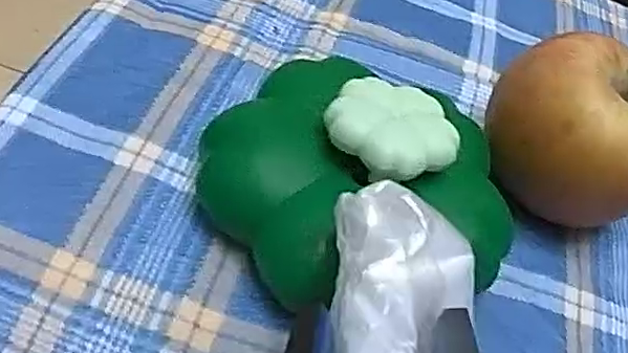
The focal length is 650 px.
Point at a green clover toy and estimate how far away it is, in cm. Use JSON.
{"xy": [273, 179], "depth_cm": 16.9}
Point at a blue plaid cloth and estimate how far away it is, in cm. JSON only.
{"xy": [51, 321], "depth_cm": 14.5}
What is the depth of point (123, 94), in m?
0.20
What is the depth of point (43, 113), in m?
0.19
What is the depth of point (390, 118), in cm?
17.7
